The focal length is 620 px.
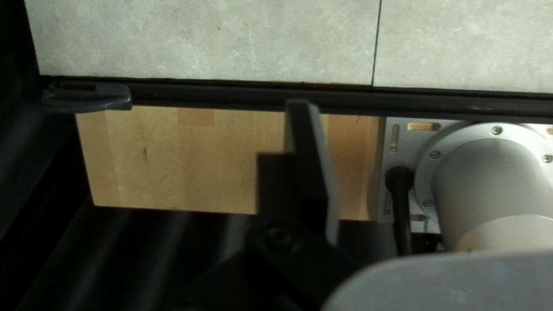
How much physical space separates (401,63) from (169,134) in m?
0.224

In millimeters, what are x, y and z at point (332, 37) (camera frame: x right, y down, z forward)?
(46, -98, 514)

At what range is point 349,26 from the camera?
0.507m

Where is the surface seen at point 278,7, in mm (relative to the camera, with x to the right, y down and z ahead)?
(2, -122, 501)

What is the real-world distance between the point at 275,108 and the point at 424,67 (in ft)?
0.428

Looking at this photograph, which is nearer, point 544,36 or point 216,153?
point 544,36

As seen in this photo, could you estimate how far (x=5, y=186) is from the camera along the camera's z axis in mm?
873

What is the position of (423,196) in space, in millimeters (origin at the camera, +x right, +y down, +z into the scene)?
(133, 37, 577)

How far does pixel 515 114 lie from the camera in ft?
1.751

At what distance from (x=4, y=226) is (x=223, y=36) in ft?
1.840

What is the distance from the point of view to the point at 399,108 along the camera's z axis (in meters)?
0.536

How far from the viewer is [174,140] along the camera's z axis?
58.8 cm

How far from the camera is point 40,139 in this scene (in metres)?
0.964

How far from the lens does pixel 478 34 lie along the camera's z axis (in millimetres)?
505

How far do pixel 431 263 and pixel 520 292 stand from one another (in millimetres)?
11

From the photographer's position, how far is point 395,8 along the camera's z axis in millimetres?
496

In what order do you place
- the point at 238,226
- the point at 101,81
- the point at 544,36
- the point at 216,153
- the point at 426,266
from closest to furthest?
1. the point at 426,266
2. the point at 544,36
3. the point at 101,81
4. the point at 216,153
5. the point at 238,226

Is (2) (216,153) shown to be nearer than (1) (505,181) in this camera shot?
No

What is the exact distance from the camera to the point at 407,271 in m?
0.081

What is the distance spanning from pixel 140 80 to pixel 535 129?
13.58 inches

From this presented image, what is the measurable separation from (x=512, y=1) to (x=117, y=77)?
335 millimetres

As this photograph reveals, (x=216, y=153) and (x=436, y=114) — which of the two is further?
(x=216, y=153)

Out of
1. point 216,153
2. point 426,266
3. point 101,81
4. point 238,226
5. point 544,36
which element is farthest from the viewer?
point 238,226
